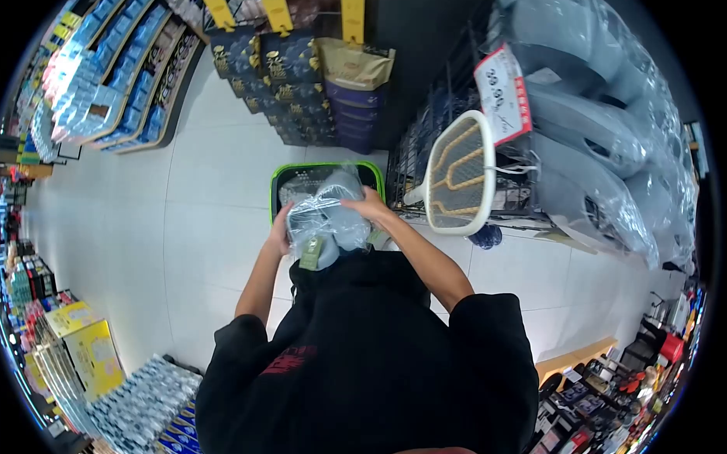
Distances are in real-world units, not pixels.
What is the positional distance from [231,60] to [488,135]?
647 mm

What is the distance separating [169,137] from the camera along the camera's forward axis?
1.43 meters

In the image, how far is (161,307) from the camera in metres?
1.56

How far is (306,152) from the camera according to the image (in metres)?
1.51

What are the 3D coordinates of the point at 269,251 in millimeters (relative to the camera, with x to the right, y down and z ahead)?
(-229, 58, 548)

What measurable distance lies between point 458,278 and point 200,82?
229.1 cm

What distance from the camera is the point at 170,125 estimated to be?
1.39 m

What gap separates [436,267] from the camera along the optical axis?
0.44 meters

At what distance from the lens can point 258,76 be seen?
1.731 ft

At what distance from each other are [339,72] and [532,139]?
1.812 ft

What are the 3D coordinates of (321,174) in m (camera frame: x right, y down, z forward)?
(-0.124, -0.159, 0.699)

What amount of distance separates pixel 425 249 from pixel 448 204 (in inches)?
8.64

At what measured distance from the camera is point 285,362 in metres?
0.23

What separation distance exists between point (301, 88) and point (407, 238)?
553 mm

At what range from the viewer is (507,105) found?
0.24 meters

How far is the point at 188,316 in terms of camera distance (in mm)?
1551

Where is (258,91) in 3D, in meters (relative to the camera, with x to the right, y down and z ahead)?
(-0.342, -0.455, 0.644)

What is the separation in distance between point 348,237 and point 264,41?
562 mm
